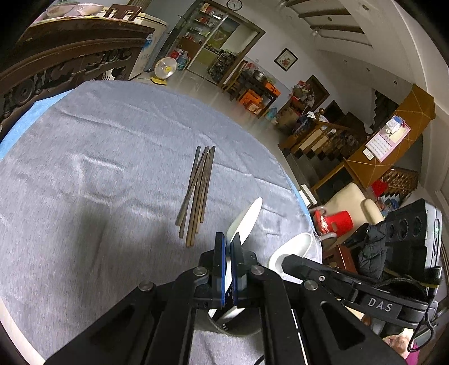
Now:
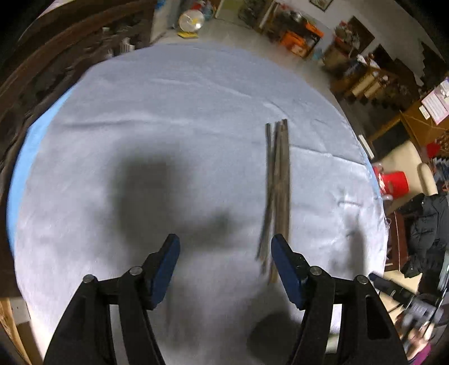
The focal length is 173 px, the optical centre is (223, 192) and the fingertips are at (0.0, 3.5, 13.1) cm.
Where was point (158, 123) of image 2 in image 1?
[123, 130]
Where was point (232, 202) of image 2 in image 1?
[161, 184]
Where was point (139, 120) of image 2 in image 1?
[110, 125]
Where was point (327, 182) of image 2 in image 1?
[245, 192]
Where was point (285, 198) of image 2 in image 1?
[203, 192]
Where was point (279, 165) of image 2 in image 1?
[202, 171]
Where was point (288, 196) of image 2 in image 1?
[205, 191]
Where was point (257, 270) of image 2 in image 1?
[176, 232]
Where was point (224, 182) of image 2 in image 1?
[158, 172]
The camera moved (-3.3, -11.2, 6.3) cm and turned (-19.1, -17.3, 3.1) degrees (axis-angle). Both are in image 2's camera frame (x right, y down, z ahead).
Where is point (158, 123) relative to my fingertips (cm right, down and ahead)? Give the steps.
Same point in image 1: (123, 130)
Lens distortion: too large to triangulate
Estimated depth ~ 21.2 cm
Right of the camera ~ -9.0 cm
Down from the camera ~ -9.5 cm
Offset = (right, down, depth) - fingertips = (-9.0, -9.5, 21.2) - (0.0, 3.5, 13.1) = (-9.0, -13.0, 8.1) cm
Would the fingertips close on that exact spot? no
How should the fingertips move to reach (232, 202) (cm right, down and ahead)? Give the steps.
Same point in image 1: (161, 184)
Lens distortion: small
With the camera's turn undone = (161, 184) rotated by (19.1, 17.3, -3.1) degrees = (212, 127)
Disparity in y = 127 - 202 = -75 px
Pixels from centre = 127 - 192 = -65 px
Depth = (focal length * move down - pixels from centre * move ahead) / disparity = (173 * (-11.2) - (-65) * 6.3) / (-75) = (-1937.6 - (-409.5)) / (-75) = -1528.1 / (-75) = 20.4 cm
Right of the camera = (x - centre x) * depth / focal length = (232 - 223) * 20.4 / 173 = 1.1 cm
Down from the camera = (y - centre y) * depth / focal length = (202 - 192) * 20.4 / 173 = 1.2 cm
Offset = (right, down, depth) - fingertips = (1.1, 1.2, 20.4) - (0.0, 3.5, 13.1) = (1.1, -2.3, 7.3) cm
Would the fingertips close on that exact spot? no
